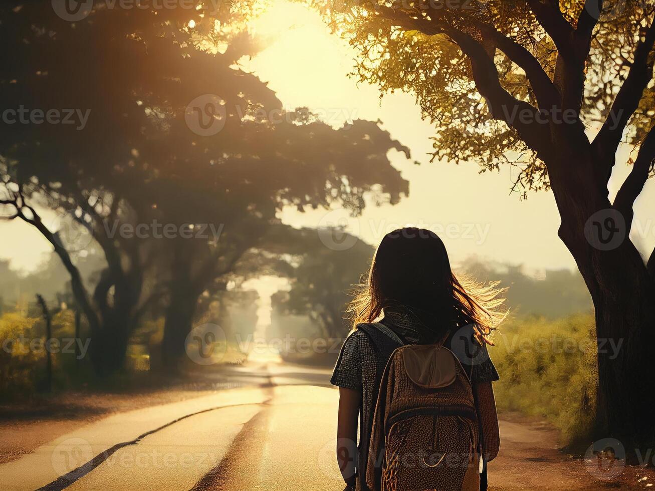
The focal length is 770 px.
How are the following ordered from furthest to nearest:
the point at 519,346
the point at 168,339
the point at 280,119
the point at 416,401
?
1. the point at 168,339
2. the point at 280,119
3. the point at 519,346
4. the point at 416,401

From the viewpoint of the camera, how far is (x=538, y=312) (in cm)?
3267

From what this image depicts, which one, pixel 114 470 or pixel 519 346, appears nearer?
pixel 114 470

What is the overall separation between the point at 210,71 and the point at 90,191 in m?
8.69

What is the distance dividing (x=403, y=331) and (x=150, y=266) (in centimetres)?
3134

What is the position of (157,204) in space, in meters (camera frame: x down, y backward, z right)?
(-1.56, -28.72, -6.40)

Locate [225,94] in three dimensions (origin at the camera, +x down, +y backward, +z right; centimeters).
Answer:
(-426, -2165, -289)

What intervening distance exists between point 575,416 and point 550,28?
20.5 ft

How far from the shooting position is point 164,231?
3087cm

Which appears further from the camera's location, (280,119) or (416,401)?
(280,119)

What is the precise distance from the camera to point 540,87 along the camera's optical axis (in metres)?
10.8

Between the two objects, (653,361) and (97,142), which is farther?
(97,142)

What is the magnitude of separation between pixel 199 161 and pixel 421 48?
1572 cm

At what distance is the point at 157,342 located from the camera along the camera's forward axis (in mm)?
44562

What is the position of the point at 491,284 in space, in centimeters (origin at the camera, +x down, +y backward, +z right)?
(19, -387, 82)

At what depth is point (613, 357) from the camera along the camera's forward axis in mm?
10679

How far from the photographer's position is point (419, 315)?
10.3 ft

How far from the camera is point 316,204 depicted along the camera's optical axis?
1154 inches

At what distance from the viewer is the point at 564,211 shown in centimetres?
1089

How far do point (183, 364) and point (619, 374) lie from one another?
32.7 meters

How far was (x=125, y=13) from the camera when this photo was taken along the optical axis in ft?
58.2

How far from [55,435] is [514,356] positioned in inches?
466

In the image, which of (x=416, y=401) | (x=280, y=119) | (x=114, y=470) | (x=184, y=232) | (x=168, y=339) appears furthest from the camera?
(x=168, y=339)
